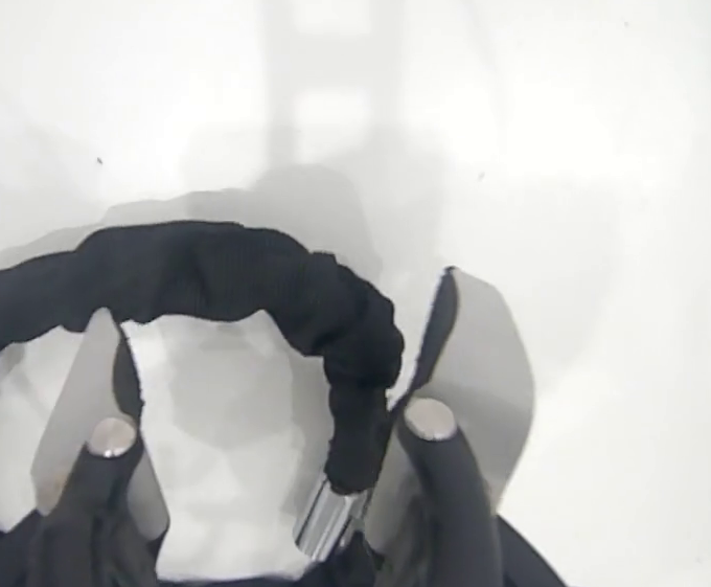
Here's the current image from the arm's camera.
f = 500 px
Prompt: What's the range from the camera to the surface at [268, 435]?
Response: The camera is 17.5 centimeters from the surface at [268, 435].

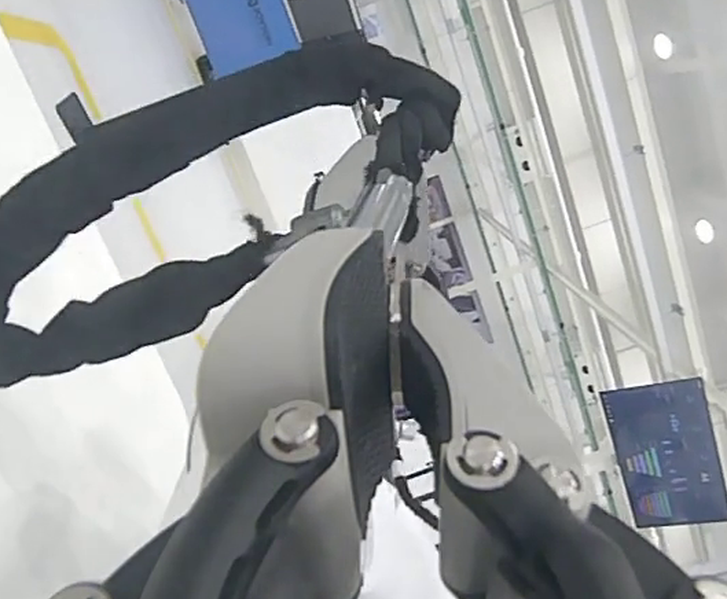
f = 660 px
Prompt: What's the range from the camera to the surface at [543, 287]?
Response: The camera is 675.1 centimeters from the surface at [543, 287].

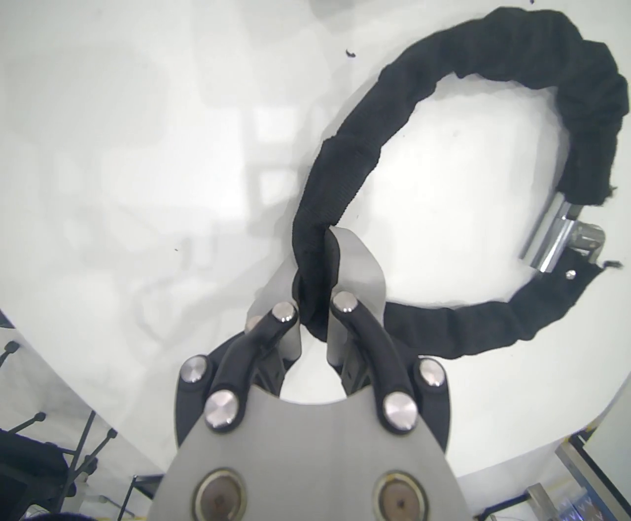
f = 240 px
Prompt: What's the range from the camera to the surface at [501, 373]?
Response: The camera is 21.4 centimeters from the surface at [501, 373].

